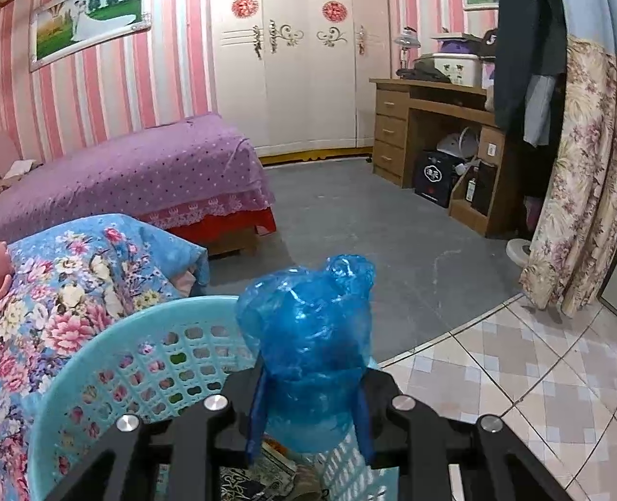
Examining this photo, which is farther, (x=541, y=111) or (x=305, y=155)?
(x=305, y=155)

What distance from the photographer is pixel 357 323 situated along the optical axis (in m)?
0.093

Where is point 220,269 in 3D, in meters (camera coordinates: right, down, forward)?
(-0.351, 0.072, 1.151)

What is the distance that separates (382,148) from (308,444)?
84.43 inches

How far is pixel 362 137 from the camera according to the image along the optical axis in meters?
2.562

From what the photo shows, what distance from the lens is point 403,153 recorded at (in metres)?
1.790

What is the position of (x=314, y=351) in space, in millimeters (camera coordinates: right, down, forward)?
(2, 30, 85)

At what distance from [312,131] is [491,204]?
64.34 inches

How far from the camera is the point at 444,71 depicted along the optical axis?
155.3 centimetres

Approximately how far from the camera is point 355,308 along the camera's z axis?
0.310 feet

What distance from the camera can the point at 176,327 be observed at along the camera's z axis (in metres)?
0.226

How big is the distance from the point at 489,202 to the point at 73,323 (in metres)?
1.566

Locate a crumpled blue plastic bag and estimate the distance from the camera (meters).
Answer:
(307, 334), 0.086 meters

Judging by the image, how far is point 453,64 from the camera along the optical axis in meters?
1.467

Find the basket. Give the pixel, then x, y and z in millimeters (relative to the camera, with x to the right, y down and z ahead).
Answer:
(114, 363), at (-159, 90, 193)

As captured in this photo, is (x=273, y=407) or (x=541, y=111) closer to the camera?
(x=273, y=407)

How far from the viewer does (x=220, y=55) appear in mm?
1827

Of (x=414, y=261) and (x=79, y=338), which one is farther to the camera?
(x=414, y=261)

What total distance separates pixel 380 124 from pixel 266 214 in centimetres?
134.3
